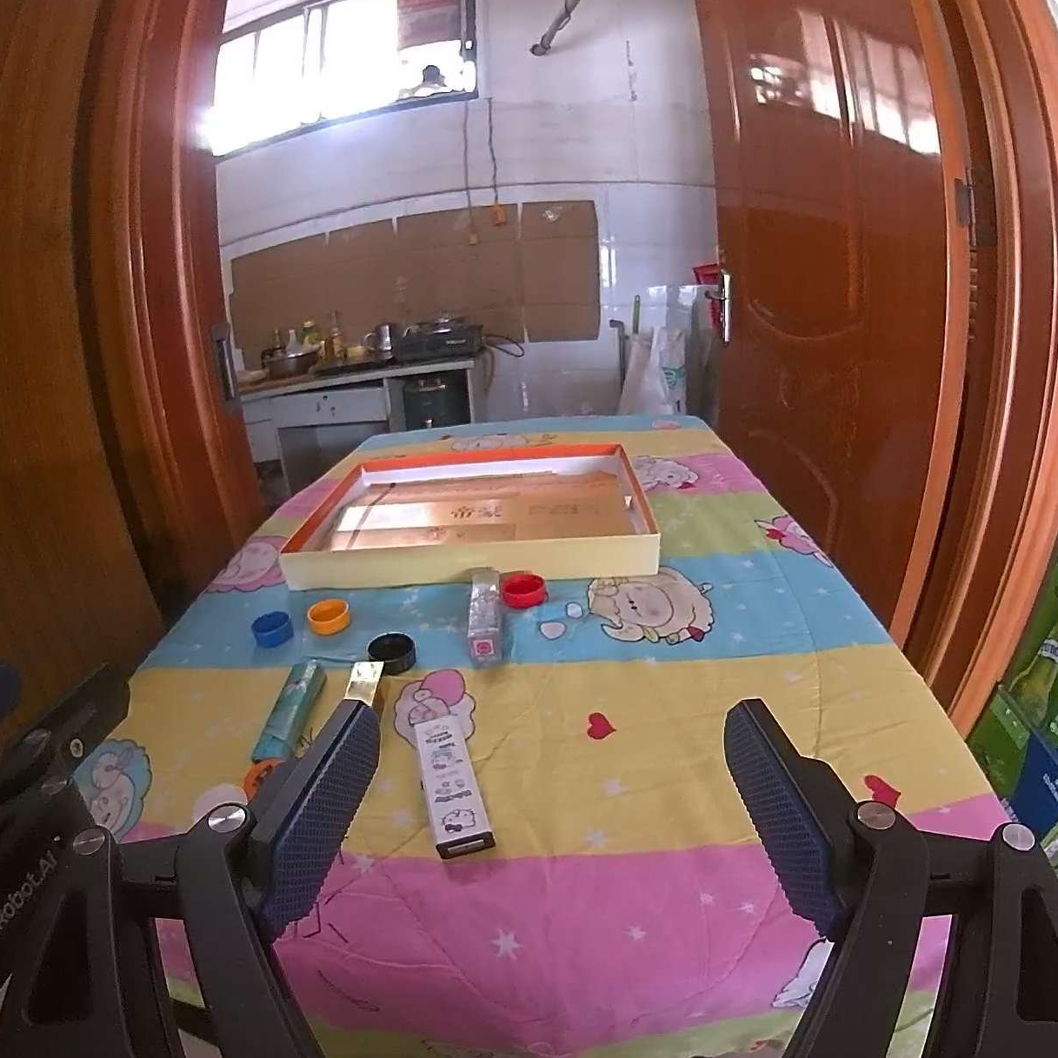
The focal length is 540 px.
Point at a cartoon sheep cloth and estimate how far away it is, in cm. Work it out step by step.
Pixel: (641, 609)
Edge pixels: (592, 612), (710, 602)
Apparent size = √((710 - 592)² + (612 - 602)²) = 118 px
True size ≈ 8.3 cm
Depth = focal length × true size / apparent size = 540 × 8.3 / 118 = 38.0 cm
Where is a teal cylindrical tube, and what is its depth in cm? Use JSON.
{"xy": [283, 727], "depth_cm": 25.4}
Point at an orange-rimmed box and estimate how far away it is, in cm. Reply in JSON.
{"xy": [548, 511], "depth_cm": 49.4}
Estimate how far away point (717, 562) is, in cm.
41.0
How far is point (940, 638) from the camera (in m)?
0.591
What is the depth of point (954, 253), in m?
0.410
